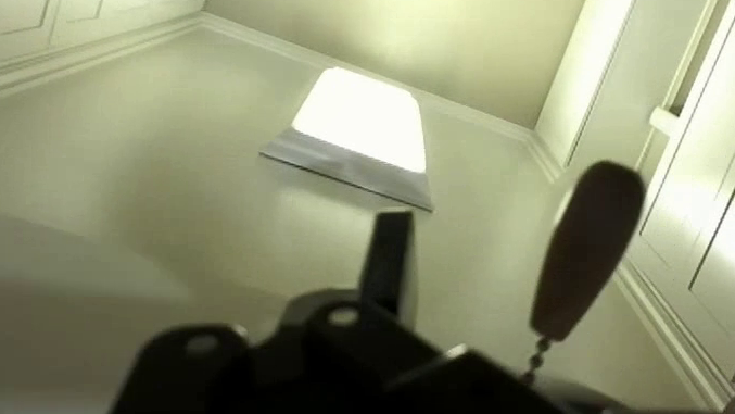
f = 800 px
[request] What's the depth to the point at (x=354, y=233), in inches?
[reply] 78 in or so.
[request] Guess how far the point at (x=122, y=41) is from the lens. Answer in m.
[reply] That's 2.88 m.
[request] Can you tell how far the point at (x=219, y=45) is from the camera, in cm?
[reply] 357 cm from the camera.
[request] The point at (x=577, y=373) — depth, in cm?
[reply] 163 cm or so.
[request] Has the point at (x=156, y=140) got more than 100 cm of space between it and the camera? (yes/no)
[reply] Yes
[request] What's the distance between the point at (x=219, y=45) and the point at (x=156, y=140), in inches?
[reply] Estimated: 61 in.
